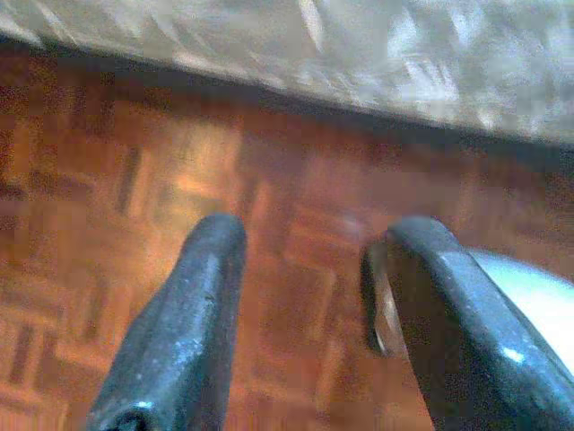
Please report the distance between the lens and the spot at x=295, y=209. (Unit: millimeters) 675
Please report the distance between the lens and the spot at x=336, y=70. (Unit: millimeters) 333
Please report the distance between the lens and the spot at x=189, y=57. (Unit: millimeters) 368
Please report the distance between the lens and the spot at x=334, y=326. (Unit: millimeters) 676
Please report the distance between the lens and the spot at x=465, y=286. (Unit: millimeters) 68
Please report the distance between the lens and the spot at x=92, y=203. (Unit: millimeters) 720
